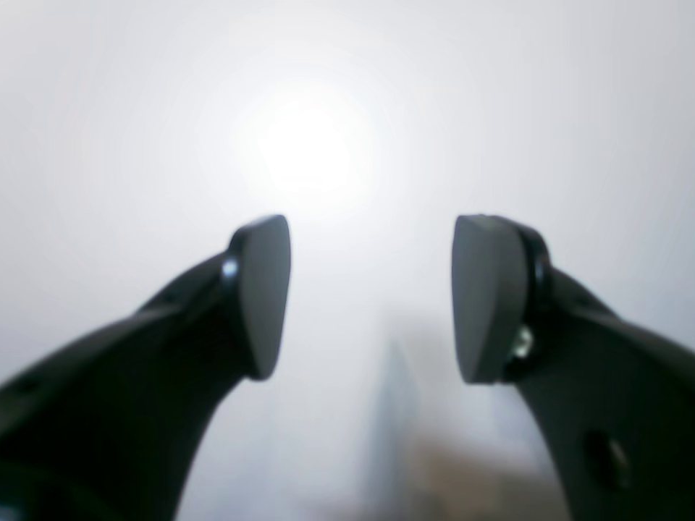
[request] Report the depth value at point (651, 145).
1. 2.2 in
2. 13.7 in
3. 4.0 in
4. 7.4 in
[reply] 4
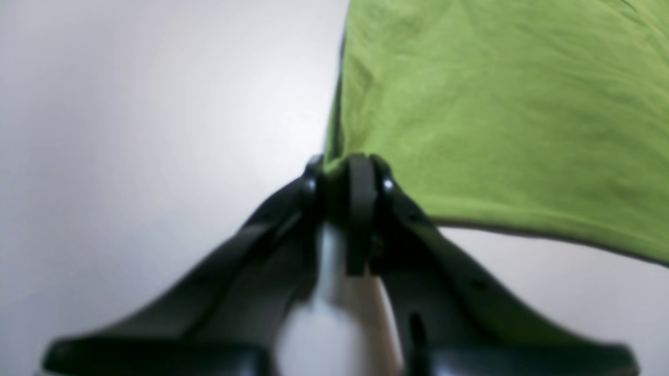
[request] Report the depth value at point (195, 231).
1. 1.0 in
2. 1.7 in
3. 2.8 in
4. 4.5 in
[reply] 4
